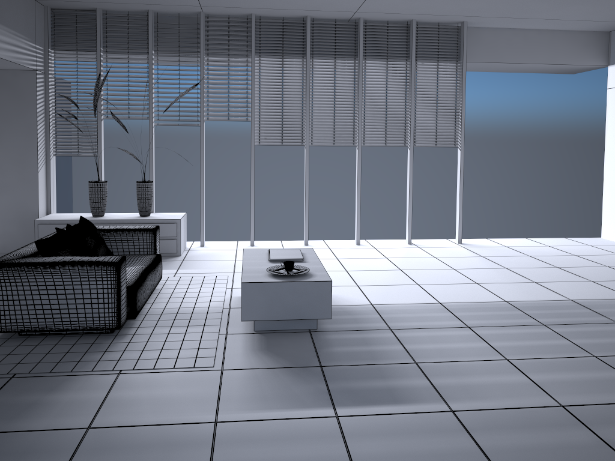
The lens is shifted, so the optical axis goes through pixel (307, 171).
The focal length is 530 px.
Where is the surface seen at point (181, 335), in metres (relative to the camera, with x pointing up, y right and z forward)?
(-1.16, -0.90, 3.76)

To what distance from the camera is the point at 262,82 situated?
7.10 metres

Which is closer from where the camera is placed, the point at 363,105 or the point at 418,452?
the point at 418,452

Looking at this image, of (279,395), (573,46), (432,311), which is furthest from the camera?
(573,46)

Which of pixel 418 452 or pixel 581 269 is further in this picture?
pixel 581 269

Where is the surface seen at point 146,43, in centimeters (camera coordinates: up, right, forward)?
(167, -210, 689)

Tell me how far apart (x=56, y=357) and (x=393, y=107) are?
5.23 meters

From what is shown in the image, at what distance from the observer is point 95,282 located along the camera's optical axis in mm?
3628

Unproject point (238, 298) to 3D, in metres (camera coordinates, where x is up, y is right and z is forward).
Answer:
(-1.12, -0.61, 4.67)

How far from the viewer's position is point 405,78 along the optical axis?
7.28 metres

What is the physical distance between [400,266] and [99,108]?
4.22m

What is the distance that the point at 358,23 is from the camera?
7.11m

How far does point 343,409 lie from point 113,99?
5.40m

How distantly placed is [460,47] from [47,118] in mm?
5529

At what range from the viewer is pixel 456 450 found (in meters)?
2.38

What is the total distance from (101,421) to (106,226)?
110 inches

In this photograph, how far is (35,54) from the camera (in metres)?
6.36

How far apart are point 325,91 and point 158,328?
13.7 feet

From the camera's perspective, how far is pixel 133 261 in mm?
4732

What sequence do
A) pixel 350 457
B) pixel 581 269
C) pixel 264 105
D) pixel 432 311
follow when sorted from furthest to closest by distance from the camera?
1. pixel 264 105
2. pixel 581 269
3. pixel 432 311
4. pixel 350 457

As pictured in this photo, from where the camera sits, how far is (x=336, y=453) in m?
2.35

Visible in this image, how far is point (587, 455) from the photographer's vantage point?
92.6 inches
